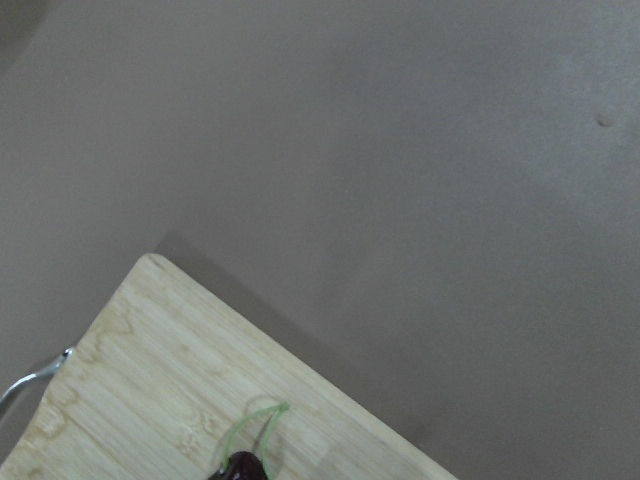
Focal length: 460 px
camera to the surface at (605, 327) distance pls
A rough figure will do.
Estimated at 22 cm.
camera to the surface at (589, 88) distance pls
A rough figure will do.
Estimated at 23 cm.
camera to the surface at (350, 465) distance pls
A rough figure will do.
Estimated at 21 cm.
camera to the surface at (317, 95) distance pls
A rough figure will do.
Estimated at 24 cm.
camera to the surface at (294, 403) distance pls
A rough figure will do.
Estimated at 21 cm.
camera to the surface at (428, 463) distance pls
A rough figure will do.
Estimated at 21 cm.
